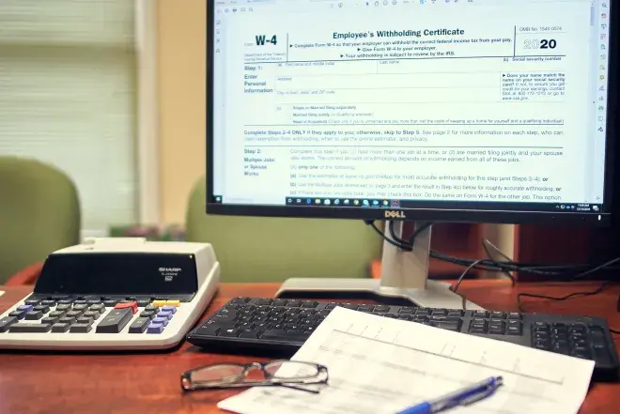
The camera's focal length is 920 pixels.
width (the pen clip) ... 0.006 metres.
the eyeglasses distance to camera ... 0.877 metres.
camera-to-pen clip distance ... 0.820 metres.
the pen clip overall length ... 0.035 metres.
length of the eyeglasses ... 0.137 metres.
